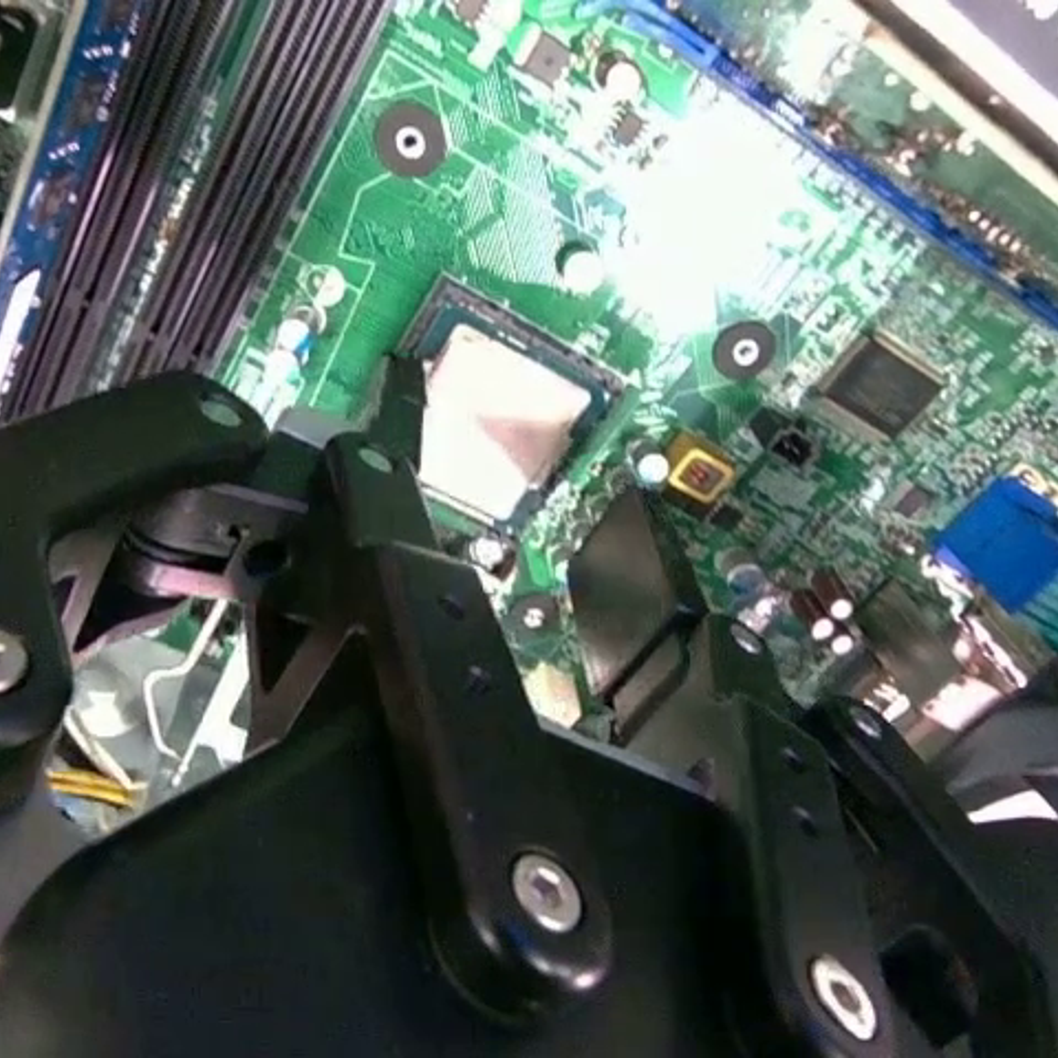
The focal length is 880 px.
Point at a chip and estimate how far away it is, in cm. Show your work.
Pixel: (878, 391)
Edge pixels: (848, 426), (910, 354)
Apparent span = sqrt((910 - 848)**2 + (426 - 354)**2) = 95 px
Physical span ~ 1.8 cm
Depth = focal length * physical span / apparent span = 880 * 1.8 / 95 = 16.7 cm
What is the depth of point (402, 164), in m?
0.150
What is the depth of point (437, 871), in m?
0.065
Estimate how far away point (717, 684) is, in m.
0.110
